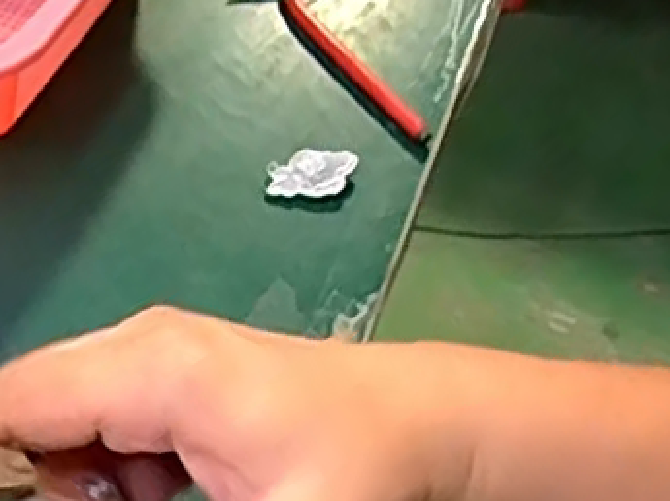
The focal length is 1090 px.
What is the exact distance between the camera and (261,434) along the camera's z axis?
0.24 m

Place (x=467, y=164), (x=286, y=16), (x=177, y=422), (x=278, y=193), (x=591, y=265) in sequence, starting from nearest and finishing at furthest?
(x=177, y=422) → (x=278, y=193) → (x=286, y=16) → (x=591, y=265) → (x=467, y=164)

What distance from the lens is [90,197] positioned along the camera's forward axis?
1.476 feet

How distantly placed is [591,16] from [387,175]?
1.12 metres

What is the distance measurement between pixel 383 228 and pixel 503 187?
1017 millimetres

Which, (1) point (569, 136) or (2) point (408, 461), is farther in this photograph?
(1) point (569, 136)

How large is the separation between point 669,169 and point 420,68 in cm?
92.2

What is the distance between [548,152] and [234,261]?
1051 millimetres

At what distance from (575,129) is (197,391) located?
1.25 meters

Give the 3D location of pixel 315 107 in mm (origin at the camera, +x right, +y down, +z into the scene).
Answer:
(-9, -63, 483)

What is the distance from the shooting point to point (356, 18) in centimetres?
52.0

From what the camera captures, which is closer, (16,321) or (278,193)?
(16,321)

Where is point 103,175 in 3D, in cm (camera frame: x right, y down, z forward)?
(-9.8, -3.2, 45.6)

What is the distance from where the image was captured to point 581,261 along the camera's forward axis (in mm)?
1304

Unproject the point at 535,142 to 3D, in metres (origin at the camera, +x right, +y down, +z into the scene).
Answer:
(0.258, -0.140, 1.445)

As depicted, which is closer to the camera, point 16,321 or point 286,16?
point 16,321

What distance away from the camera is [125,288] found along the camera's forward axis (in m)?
0.43

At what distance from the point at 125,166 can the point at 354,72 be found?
0.11 meters

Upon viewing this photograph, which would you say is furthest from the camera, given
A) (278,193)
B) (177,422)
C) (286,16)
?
(286,16)

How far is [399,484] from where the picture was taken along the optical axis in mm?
255

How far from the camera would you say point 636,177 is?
1381mm

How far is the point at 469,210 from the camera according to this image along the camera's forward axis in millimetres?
1459

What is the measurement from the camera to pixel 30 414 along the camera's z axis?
0.794 ft
